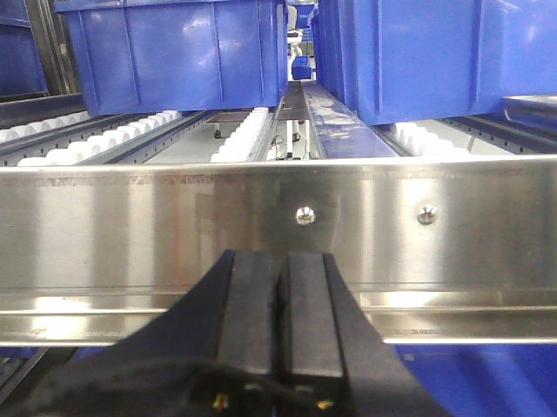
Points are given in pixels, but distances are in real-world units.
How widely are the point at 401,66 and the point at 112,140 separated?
0.334 metres

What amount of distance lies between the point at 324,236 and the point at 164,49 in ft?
1.815

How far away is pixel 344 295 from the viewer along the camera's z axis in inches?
3.69

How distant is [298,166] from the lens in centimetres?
20.1

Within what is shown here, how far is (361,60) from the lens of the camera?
461 mm

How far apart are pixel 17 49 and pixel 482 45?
87.2cm

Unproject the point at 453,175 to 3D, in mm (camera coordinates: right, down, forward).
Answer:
(85, -6, 198)

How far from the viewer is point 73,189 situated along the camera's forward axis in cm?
21.0

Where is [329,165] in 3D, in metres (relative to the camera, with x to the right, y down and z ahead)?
(0.029, -0.011, 0.201)

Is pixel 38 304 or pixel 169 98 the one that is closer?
pixel 38 304

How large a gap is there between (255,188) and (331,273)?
4.19 inches

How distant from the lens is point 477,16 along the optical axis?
0.445 meters

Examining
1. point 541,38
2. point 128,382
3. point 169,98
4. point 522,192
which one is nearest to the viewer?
point 128,382

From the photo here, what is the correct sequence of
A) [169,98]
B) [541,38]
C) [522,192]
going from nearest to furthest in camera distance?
[522,192] < [541,38] < [169,98]

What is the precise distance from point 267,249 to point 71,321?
0.116 metres

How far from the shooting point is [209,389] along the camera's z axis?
0.066 meters

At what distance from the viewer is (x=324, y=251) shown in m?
0.211

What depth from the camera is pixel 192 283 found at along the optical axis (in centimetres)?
22.1

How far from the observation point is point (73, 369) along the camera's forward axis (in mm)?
64

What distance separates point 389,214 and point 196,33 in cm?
53.2

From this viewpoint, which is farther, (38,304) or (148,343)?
(38,304)

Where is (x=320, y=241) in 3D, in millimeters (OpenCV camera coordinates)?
(26, 26, 211)

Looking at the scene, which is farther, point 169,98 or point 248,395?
point 169,98
